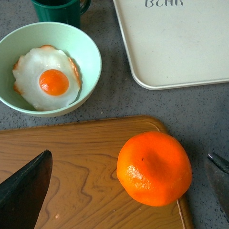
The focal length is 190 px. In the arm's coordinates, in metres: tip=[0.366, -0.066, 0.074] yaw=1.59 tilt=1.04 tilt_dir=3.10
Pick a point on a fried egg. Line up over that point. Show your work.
Fried egg: pixel (48, 79)
Going straight down, the gripper lands at: (102, 192)
Gap right in the image: about -0.077 m
Gap up in the image: about 0.129 m
Image right, in the arm's axes = (cos(yaw), sin(yaw)) = (cos(1.59), sin(1.59)) = (-0.019, 1.000)
Image up, in the arm's axes = (-sin(yaw), cos(yaw)) = (-1.000, -0.019)
Move = gap right * image right + gap up * image up = -0.077 * (-0.019, 1.000) + 0.129 * (-1.000, -0.019) = (-0.128, -0.079) m
Goal = tip + move = (0.366, -0.066) + (-0.128, -0.079) = (0.238, -0.145) m
Distance to move = sqrt((-0.128)^2 + (-0.079)^2) = 0.150 m
Lined up before the move (within 0.02 m)? 0.150 >= 0.02, so no
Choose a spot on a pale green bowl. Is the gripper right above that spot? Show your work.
Pale green bowl: pixel (86, 52)
Going straight down, the gripper lands at: (102, 192)
Gap right in the image: about -0.032 m
Gap up in the image: about 0.170 m
Image right, in the arm's axes = (cos(yaw), sin(yaw)) = (cos(1.59), sin(1.59)) = (-0.019, 1.000)
Image up, in the arm's axes = (-sin(yaw), cos(yaw)) = (-1.000, -0.019)
Move = gap right * image right + gap up * image up = -0.032 * (-0.019, 1.000) + 0.170 * (-1.000, -0.019) = (-0.169, -0.035) m
Goal = tip + move = (0.366, -0.066) + (-0.169, -0.035) = (0.197, -0.101) m
Distance to move = sqrt((-0.169)^2 + (-0.035)^2) = 0.173 m
Lined up (within 0.02 m)? 0.173 >= 0.02, so no
